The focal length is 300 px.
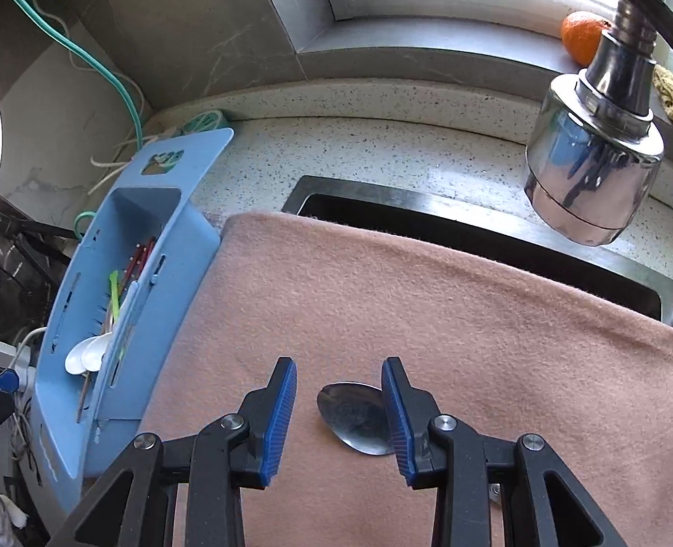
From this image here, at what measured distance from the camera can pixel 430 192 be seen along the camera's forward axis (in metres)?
0.239

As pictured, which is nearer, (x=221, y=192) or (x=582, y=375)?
(x=582, y=375)

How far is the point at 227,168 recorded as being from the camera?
1.100ft

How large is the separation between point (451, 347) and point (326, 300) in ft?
0.253

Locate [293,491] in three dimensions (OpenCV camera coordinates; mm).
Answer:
(-25, 122, 134)

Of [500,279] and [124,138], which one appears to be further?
[124,138]

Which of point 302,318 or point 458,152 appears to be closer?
point 302,318

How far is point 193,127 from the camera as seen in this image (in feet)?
1.202

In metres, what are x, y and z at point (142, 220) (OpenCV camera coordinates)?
(-0.231, -0.065, 0.299)

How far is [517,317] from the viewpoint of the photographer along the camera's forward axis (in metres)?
0.139

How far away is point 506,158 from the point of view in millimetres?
232

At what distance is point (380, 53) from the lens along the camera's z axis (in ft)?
0.748

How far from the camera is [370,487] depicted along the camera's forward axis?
12.6 centimetres

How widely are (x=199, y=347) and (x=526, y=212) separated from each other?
27.2 centimetres

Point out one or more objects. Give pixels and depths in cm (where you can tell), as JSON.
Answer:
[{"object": "sink", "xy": [458, 233], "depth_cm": 21.5}, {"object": "basket", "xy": [114, 388], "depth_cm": 15.9}, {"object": "orange", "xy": [581, 37]}, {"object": "metal spoon", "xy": [354, 417], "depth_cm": 13.8}, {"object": "pink cloth", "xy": [434, 301], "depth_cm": 15.9}]

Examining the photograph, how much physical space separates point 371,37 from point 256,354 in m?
0.315

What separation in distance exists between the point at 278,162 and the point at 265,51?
14.1cm

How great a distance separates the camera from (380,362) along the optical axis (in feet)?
0.504
